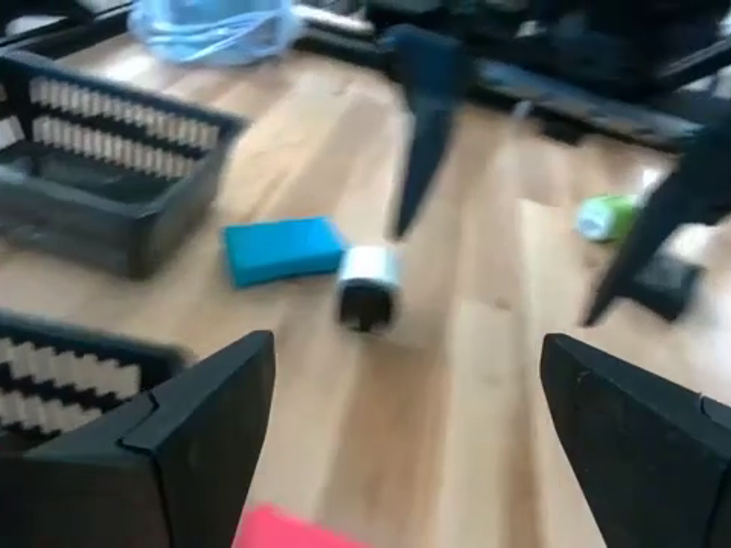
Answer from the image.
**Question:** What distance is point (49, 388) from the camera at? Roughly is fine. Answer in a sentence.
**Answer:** Measured from the camera, point (49, 388) is 6 in away.

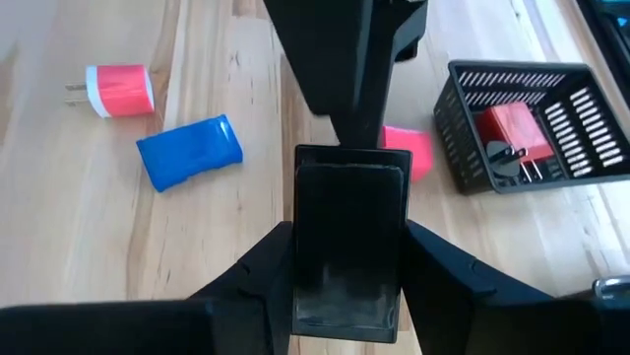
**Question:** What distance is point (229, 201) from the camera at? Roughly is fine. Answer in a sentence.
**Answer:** Measured from the camera, point (229, 201) is 9 in away.

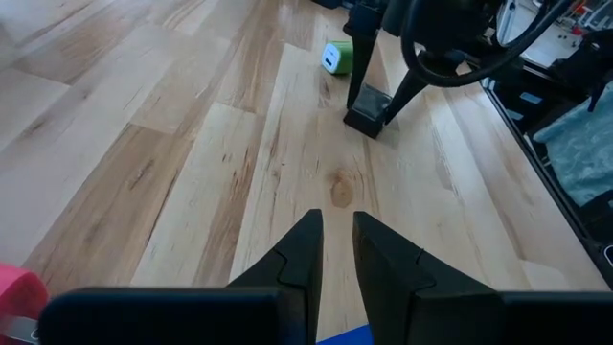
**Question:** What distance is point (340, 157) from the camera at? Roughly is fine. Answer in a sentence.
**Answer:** Measured from the camera, point (340, 157) is 10 in away.

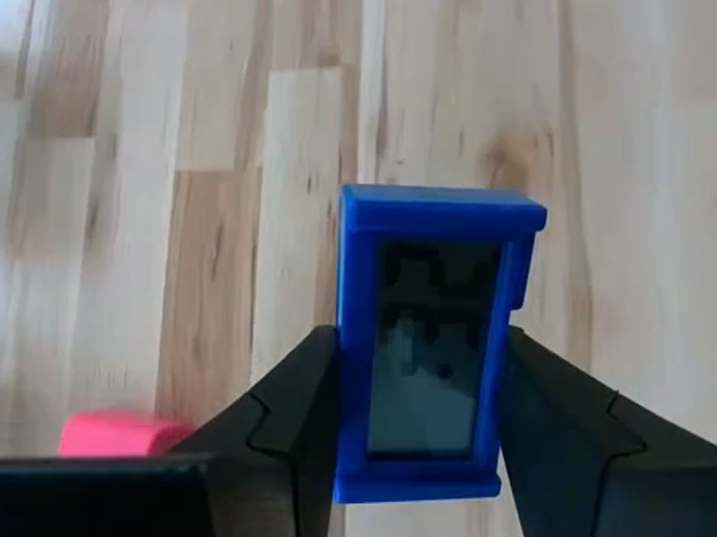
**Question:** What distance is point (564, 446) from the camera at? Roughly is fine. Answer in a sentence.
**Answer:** Measured from the camera, point (564, 446) is 3 in away.

